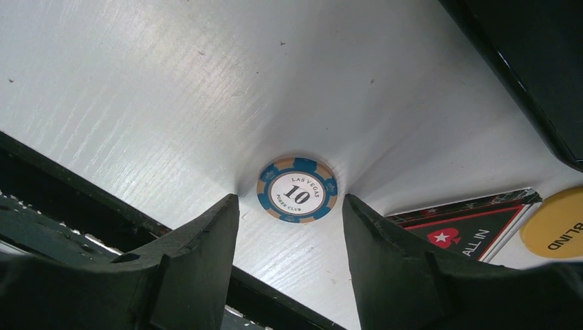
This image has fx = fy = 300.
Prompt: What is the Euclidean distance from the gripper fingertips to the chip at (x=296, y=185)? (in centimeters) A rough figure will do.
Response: I estimate 1 centimeter.

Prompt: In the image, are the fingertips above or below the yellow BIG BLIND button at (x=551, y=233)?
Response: The fingertips appear above the yellow BIG BLIND button at (x=551, y=233) in the image.

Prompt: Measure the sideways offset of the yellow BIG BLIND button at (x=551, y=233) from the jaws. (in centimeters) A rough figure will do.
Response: For the yellow BIG BLIND button at (x=551, y=233): 13 centimeters right.

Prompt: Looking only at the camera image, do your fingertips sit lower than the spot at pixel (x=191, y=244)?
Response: No.

